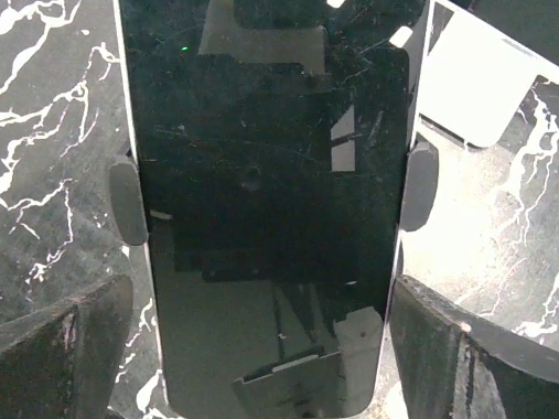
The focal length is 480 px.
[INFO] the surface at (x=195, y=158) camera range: 4.8 inches
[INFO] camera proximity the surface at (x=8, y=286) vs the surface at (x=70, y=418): the surface at (x=70, y=418)
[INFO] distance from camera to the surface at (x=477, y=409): 3.2 inches
